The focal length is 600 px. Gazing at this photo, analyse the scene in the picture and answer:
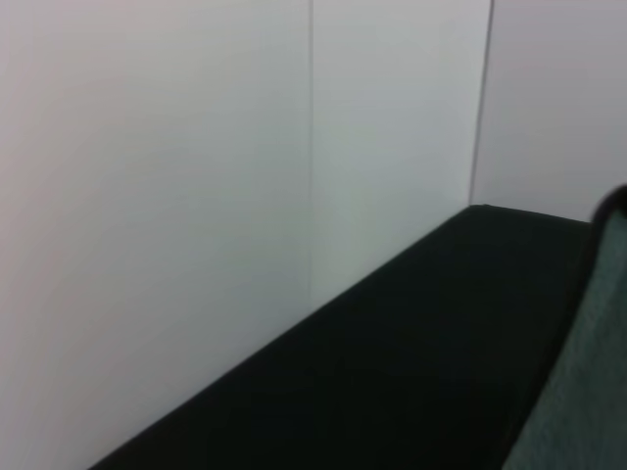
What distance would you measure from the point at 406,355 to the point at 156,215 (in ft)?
0.80

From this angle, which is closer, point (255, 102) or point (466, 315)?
point (255, 102)

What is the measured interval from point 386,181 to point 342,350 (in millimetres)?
216

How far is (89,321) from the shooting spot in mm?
366

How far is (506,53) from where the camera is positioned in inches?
31.08

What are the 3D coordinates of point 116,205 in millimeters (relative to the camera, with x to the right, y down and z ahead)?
(-115, -20, 363)

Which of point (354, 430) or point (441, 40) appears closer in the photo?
point (354, 430)

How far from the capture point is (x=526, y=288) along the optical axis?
2.063ft

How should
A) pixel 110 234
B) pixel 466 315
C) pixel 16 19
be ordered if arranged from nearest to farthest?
pixel 16 19, pixel 110 234, pixel 466 315

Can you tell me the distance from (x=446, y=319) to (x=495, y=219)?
30.1 centimetres

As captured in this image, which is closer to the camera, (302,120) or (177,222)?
(177,222)

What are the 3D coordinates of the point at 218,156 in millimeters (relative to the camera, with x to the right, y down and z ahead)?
(-63, -58, 426)

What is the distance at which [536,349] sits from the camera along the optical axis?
51.9 centimetres

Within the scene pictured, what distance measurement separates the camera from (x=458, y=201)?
838 mm

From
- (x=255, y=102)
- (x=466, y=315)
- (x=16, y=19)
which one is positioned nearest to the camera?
(x=16, y=19)

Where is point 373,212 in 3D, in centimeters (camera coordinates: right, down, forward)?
(7.2, -2.7, 64.0)

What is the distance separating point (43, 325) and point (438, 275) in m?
0.43

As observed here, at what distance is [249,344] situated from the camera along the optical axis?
50.4 cm

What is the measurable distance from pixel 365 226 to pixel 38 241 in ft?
1.21

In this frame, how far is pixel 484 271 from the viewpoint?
664 millimetres

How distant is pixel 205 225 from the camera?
1.409 ft

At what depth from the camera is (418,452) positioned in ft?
1.31

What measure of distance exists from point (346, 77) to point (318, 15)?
0.07 meters
